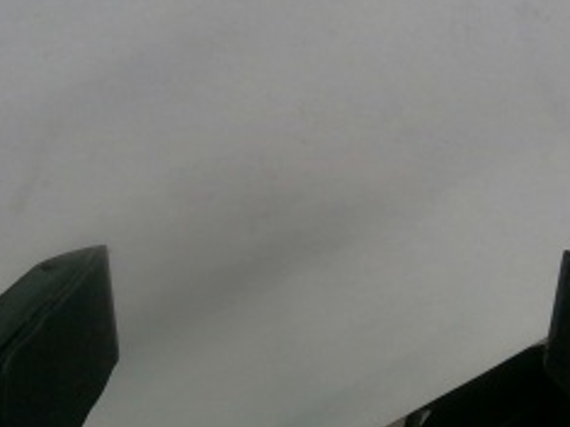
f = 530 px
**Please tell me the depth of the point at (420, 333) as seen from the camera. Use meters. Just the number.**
0.17

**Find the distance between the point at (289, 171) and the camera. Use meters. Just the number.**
0.16

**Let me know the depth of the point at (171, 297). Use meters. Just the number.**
0.15

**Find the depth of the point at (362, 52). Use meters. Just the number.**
0.15

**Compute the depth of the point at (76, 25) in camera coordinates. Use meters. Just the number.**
0.14

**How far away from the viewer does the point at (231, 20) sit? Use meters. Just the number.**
0.15

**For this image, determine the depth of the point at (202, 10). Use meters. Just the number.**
0.15

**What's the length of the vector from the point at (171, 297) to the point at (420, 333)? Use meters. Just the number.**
0.08

